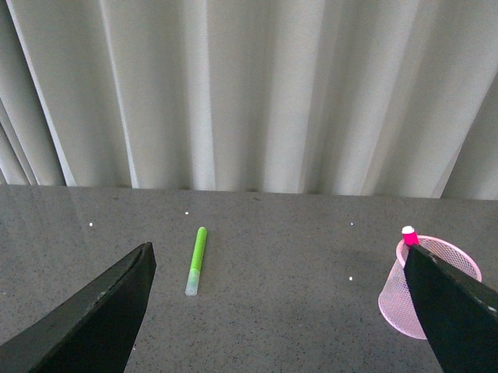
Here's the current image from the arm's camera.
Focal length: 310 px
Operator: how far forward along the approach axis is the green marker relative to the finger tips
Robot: Only counting the approach direction, the green marker is forward of the fingertip plane by 238 millimetres.
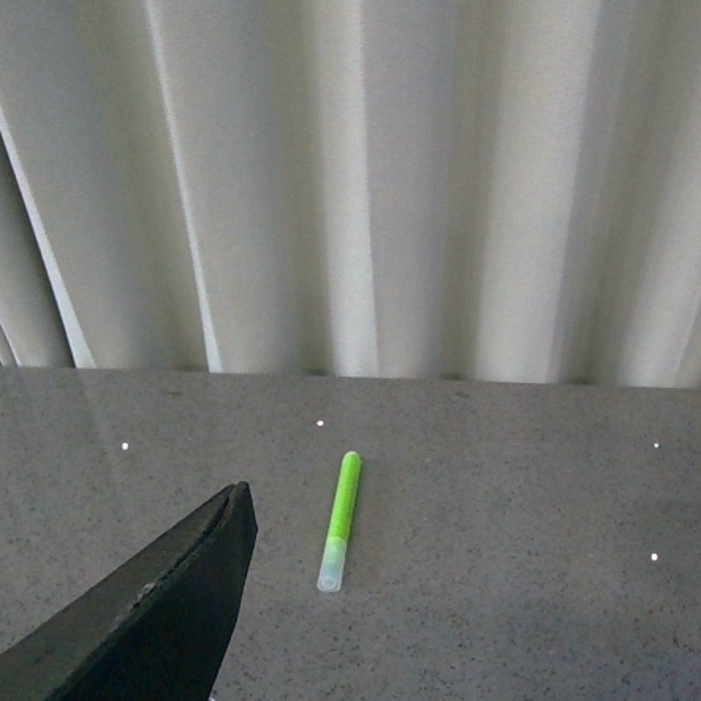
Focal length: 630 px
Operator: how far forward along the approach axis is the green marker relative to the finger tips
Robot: Only counting the approach direction, the green marker is forward of the fingertip plane by 265 millimetres.
